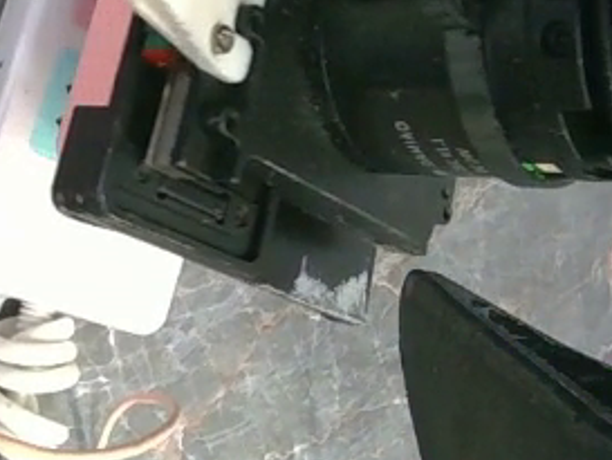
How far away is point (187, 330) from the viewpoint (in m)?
0.361

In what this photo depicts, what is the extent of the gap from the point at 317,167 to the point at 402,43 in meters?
0.031

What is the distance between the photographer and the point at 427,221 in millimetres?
228

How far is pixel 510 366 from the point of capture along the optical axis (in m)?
0.113

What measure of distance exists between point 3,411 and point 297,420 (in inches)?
5.27

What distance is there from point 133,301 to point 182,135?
0.474ft

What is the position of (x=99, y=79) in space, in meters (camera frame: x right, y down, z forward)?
(-0.040, -0.029, 0.184)

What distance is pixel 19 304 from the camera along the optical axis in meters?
0.316

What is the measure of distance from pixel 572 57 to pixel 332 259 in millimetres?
91

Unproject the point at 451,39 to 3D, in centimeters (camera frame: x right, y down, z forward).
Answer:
(2.4, -3.3, 17.1)

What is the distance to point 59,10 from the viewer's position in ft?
0.943

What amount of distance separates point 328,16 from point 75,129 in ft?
0.175

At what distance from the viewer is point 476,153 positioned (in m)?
0.181

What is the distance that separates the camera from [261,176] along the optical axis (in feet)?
0.631

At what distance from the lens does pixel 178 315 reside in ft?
1.173

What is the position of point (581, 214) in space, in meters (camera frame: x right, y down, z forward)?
(0.130, -0.009, 0.501)

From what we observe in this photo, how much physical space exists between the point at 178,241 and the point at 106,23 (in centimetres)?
4.6

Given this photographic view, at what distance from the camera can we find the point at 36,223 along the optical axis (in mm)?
288
